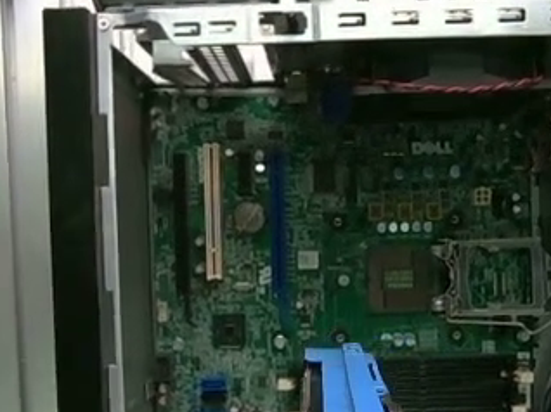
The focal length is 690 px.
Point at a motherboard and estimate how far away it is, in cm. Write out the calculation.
Position in the image: (307, 231)
Endpoints: (155, 280), (547, 272)
Apparent span = √((547 − 155)² + (280 − 272)²) = 392 px
Actual span ≈ 24.5 cm
Distance = focal length × actual span ÷ apparent span = 690 × 24.5 ÷ 392 = 43.1 cm
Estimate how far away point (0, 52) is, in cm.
45.6
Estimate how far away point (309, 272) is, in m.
0.440
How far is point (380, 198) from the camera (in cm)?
43.8
